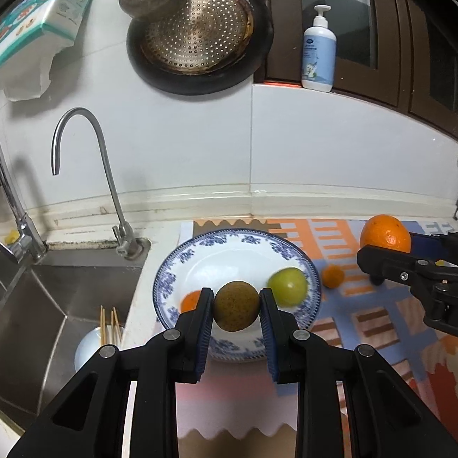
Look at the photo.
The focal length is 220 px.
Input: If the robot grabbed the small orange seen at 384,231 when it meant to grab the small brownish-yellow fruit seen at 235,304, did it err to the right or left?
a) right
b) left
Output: a
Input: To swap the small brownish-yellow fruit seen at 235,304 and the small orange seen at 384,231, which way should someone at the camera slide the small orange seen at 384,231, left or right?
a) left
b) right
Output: a
